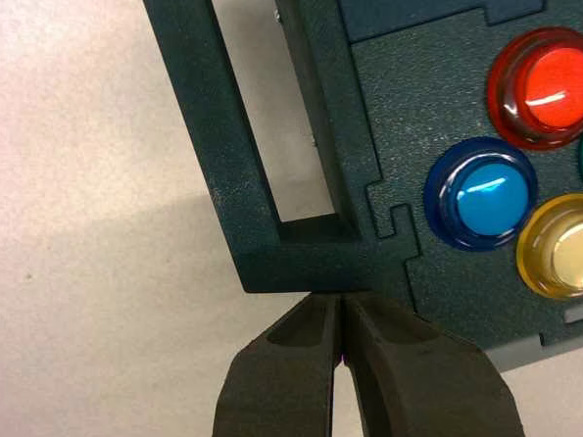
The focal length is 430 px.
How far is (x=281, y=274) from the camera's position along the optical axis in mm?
121

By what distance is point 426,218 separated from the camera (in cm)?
11.9

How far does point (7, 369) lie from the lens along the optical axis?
0.218 meters

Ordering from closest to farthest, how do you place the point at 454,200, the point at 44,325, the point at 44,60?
the point at 454,200, the point at 44,60, the point at 44,325

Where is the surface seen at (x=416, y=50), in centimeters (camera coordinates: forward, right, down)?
(11.0, 3.3, -4.4)

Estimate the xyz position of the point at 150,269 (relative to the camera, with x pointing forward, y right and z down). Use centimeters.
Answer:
(21.0, -6.9, 2.5)

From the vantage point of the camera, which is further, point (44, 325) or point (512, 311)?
point (44, 325)

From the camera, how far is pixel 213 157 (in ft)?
0.376

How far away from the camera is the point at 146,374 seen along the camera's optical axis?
222 millimetres

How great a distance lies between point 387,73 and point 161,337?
0.171 meters

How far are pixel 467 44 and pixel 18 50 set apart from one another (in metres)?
0.183

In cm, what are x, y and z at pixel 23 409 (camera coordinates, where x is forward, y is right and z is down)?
(22.3, -13.9, 9.9)

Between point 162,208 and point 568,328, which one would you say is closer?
point 568,328

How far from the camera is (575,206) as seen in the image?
0.379ft

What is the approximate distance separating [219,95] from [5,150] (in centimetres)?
13.9

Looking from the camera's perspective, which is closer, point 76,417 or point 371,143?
point 371,143

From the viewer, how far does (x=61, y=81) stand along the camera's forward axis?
0.625 ft

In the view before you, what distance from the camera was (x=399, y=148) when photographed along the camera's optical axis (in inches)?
4.52

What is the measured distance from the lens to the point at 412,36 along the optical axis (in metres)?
0.109

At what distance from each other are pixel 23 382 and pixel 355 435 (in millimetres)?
177

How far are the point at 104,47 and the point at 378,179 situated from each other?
14.2 cm

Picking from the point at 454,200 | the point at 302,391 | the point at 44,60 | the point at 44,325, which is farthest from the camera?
the point at 44,325

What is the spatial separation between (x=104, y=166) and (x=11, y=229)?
0.054 meters
